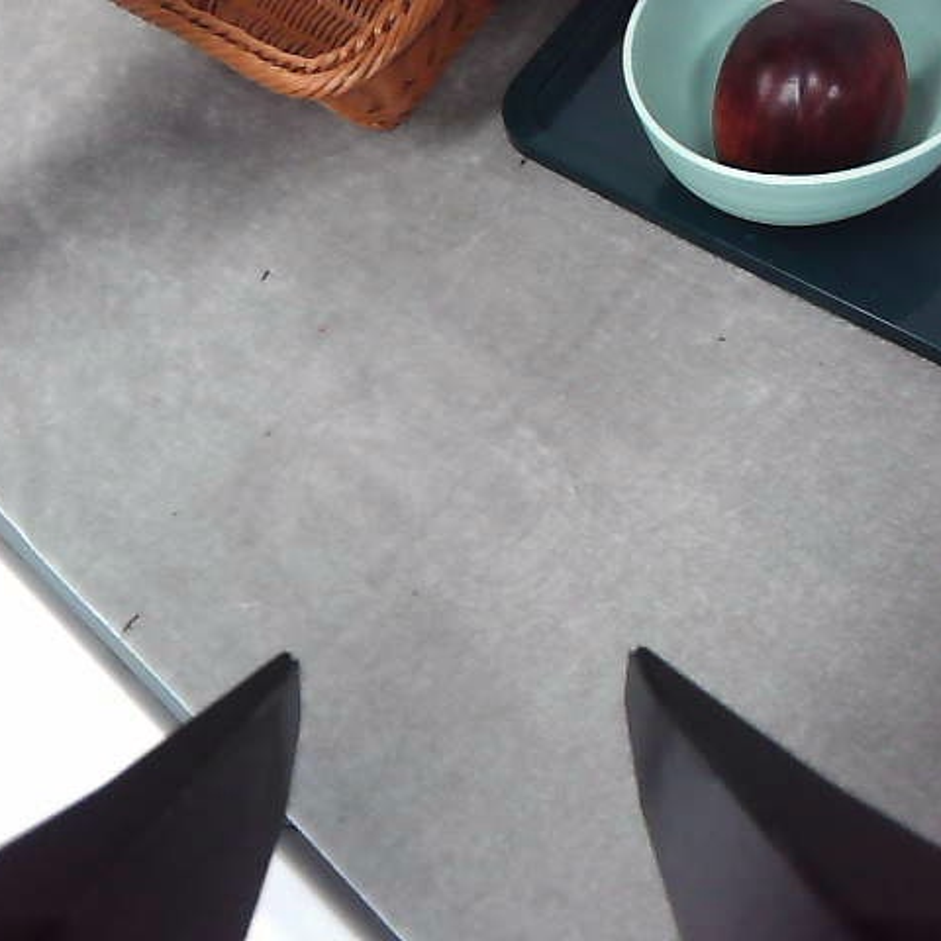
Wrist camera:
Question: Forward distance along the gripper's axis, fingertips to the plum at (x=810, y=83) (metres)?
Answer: Along the tool axis, the plum at (x=810, y=83) sits beyond the tool tip by 0.196 m.

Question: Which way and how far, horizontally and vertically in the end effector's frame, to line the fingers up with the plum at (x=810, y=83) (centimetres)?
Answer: The sideways and vertical offset from the gripper's axis to the plum at (x=810, y=83) is 10.9 cm to the right and 8.4 cm up.

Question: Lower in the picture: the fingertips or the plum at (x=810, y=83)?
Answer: In the picture, the fingertips appear lower than the plum at (x=810, y=83).

